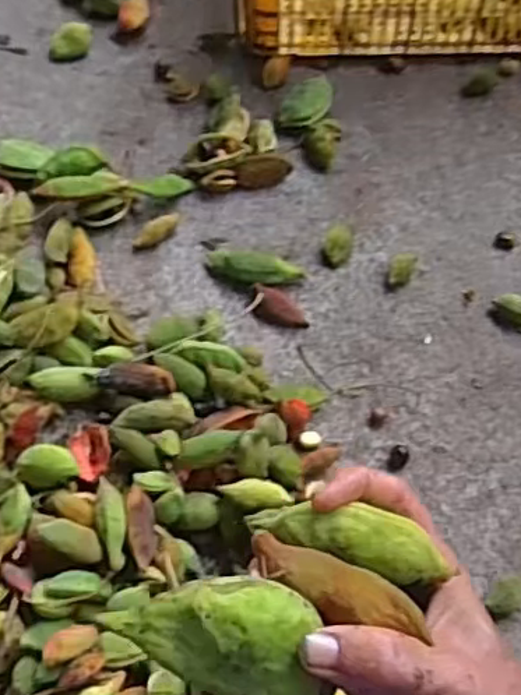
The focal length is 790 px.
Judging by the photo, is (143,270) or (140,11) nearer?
(143,270)

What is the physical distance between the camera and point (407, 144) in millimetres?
1104

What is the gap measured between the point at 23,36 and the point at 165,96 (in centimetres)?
26.2

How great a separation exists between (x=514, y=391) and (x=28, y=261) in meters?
0.579

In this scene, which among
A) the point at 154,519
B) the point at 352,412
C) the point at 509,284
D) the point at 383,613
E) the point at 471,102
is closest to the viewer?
the point at 383,613

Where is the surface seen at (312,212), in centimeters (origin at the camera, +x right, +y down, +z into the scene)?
(6.9, -17.6, 104.2)

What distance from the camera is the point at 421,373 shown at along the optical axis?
91.2 centimetres

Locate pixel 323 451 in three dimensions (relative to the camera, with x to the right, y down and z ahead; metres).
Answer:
(0.068, 0.113, 0.843)

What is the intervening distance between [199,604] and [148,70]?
1046mm

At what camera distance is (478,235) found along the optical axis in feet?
3.341

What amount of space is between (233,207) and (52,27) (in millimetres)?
451

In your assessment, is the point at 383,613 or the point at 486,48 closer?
the point at 383,613

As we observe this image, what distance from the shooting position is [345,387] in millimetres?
902

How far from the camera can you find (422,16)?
3.796 ft

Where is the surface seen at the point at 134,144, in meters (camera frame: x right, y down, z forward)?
(-0.171, -0.278, 1.109)

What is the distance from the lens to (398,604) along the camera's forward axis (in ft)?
1.004

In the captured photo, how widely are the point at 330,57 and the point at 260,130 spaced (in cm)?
21.4

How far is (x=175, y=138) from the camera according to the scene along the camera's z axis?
1112mm

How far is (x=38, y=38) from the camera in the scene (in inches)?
48.16

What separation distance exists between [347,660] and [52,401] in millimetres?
626

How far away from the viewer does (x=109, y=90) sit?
117.9 cm

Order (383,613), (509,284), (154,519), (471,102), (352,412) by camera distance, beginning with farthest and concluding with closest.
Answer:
(471,102)
(509,284)
(352,412)
(154,519)
(383,613)

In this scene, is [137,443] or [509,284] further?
[509,284]
